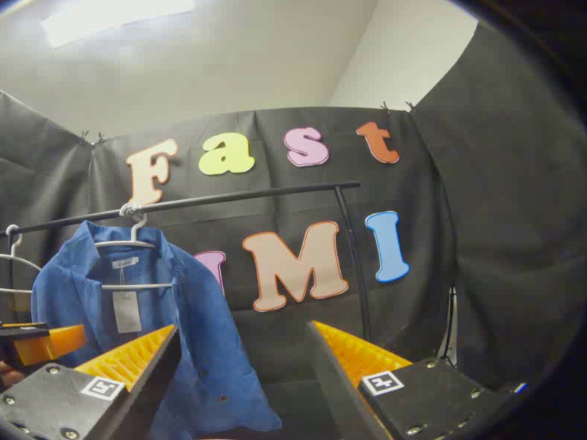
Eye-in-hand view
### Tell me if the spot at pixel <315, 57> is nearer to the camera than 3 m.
Yes

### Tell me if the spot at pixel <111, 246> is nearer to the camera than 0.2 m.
No

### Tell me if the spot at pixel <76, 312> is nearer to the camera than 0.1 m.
No

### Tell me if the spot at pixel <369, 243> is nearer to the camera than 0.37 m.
No

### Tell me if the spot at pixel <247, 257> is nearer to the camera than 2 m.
Yes

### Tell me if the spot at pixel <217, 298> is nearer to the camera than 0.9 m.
Yes

